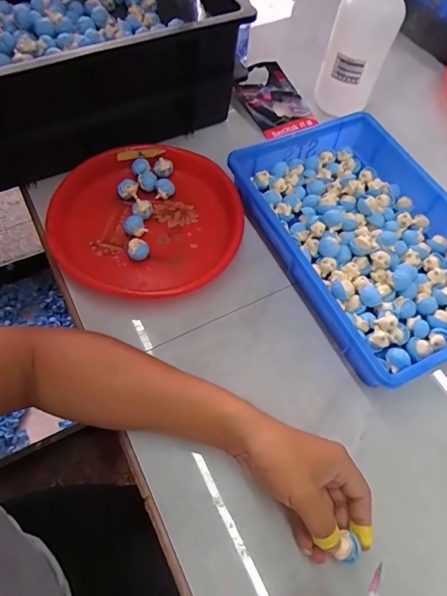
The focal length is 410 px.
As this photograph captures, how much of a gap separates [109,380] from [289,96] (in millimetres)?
568

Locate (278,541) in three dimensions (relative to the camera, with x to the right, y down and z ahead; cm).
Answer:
(5.3, 23.6, 40.1)

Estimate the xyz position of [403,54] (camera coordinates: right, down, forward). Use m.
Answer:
(0.350, -0.474, 0.796)

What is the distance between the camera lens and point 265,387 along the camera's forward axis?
477 millimetres

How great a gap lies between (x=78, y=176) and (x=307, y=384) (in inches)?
16.21

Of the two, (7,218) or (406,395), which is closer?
(406,395)

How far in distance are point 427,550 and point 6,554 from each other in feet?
1.329

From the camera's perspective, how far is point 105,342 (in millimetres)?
411

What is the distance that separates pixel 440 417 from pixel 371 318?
0.424 feet

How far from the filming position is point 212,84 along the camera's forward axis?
0.582 m

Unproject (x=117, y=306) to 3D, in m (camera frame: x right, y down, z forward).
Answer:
(-0.133, 0.010, 0.505)

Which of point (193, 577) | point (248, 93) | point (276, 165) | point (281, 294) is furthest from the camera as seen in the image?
point (248, 93)

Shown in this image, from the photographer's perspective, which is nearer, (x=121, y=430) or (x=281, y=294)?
(x=121, y=430)

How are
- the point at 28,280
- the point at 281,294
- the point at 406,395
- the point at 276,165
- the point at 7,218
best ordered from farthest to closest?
the point at 7,218
the point at 28,280
the point at 276,165
the point at 281,294
the point at 406,395

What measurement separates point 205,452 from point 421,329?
11.60 inches

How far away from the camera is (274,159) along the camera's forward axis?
1.966 ft

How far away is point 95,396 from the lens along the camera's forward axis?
39.3 centimetres

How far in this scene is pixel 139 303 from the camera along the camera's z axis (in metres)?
0.508

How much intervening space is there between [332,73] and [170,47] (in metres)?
0.279

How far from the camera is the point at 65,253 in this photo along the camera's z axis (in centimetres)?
51.9

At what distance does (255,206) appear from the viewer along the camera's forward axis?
57.4 centimetres

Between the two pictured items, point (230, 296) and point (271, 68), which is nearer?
point (230, 296)

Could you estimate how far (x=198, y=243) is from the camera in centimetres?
54.7
